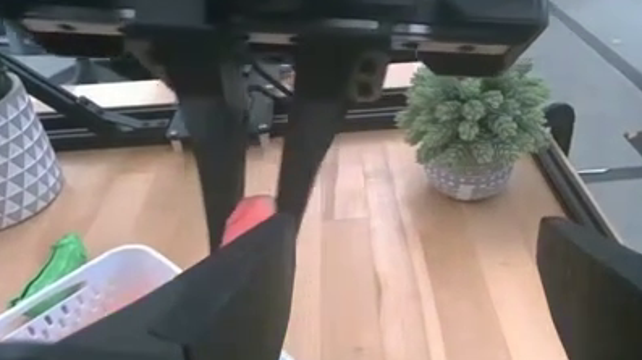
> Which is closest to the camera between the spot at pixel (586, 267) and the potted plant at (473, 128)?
Should be the spot at pixel (586, 267).
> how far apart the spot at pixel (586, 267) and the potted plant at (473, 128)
roughly 39 centimeters
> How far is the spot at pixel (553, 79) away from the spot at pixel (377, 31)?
About 274 centimeters apart.
